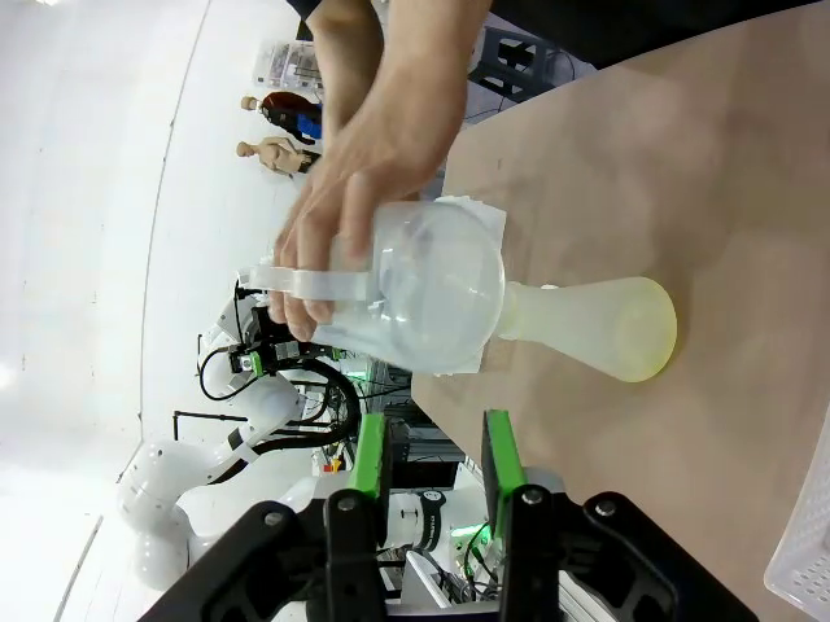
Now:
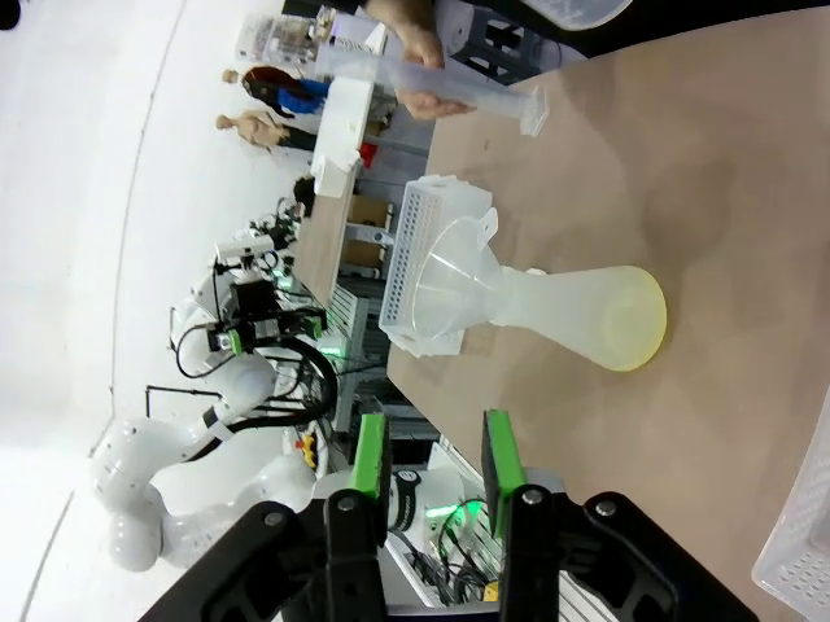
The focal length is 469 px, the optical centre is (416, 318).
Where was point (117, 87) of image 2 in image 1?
[137, 116]
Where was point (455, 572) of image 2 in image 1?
[481, 590]
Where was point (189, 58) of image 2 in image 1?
[208, 87]
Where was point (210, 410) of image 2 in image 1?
[235, 431]
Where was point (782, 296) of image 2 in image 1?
[789, 300]
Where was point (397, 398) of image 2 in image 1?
[423, 420]
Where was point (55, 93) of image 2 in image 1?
[75, 123]
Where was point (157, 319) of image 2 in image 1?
[185, 347]
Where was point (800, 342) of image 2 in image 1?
[808, 346]
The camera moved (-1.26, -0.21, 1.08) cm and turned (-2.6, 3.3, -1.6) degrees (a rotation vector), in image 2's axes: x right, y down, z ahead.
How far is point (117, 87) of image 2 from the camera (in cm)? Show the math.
Match in image 1: (137, 116)
Lens distortion: too large to triangulate
Depth by eye ≈ 363.0 cm
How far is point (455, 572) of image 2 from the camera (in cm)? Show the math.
Match in image 1: (481, 590)
Lens distortion: too large to triangulate
Depth by eye ≈ 86.2 cm
